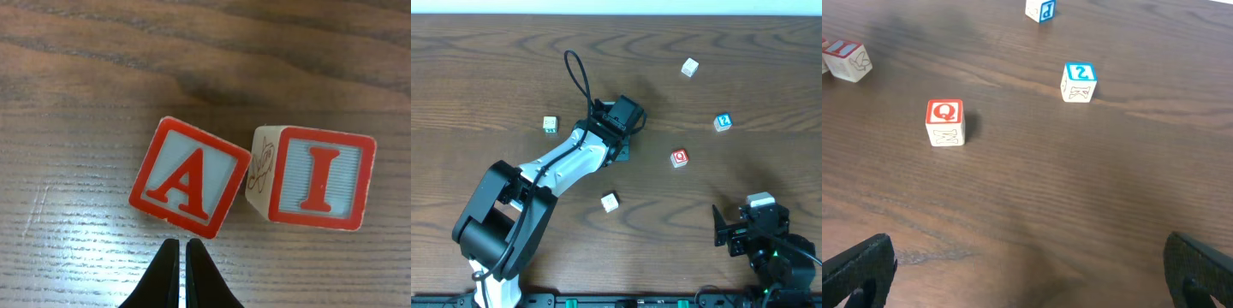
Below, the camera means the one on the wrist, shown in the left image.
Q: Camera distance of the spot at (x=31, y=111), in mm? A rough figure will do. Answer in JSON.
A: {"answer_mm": 106}
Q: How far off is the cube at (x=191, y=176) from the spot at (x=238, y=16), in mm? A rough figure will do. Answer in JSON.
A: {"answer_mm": 68}
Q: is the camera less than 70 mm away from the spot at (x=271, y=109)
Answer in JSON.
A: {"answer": false}
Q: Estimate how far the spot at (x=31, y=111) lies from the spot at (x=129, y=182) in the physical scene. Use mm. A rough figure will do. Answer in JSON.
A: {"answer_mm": 49}
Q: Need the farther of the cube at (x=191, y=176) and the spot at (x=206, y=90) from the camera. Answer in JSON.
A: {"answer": "spot at (x=206, y=90)"}
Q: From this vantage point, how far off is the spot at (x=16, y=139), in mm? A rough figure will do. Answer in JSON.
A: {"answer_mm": 107}
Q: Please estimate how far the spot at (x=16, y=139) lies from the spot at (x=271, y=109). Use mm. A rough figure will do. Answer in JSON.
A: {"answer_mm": 104}
